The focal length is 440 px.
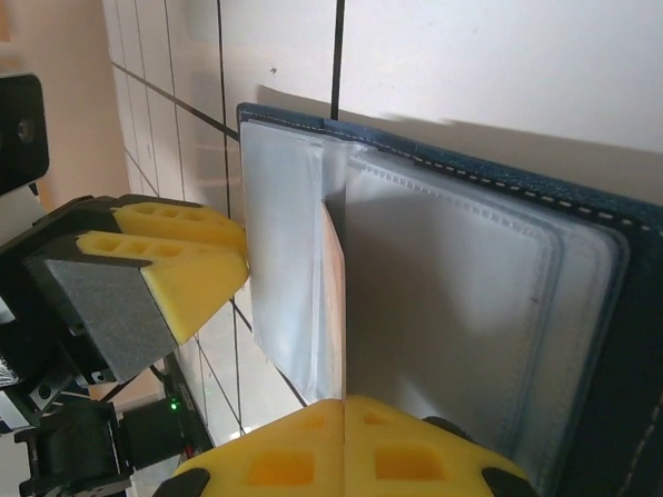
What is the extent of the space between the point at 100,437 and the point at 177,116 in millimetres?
317

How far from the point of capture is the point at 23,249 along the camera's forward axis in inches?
6.53

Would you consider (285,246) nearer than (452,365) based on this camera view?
No

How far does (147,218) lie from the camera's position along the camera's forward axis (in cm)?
19.4

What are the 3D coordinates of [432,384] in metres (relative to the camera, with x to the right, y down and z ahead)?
(0.022, 0.030, 0.095)

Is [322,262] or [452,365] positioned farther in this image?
[322,262]

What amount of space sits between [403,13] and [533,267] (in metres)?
0.064

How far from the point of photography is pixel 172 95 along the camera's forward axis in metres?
0.292

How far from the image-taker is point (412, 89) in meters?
0.098

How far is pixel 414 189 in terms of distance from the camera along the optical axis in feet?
0.293

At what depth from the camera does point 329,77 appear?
12.6cm

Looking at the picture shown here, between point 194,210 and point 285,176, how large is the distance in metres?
0.084

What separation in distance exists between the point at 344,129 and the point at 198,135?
0.161 m

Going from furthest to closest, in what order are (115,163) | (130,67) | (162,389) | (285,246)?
(115,163)
(162,389)
(130,67)
(285,246)

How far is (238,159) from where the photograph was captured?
0.204 metres

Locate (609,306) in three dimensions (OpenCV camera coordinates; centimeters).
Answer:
(3.9, 0.8, 6.1)

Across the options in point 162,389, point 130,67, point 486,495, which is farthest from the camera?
point 162,389

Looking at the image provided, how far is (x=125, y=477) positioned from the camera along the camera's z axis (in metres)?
0.410

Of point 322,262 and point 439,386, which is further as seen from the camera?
point 322,262

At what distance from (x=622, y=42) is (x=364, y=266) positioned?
6.8 cm

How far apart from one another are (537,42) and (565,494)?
3.00 inches

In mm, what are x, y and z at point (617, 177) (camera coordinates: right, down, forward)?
(42, -10, 64)

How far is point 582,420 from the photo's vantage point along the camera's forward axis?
6.8 centimetres
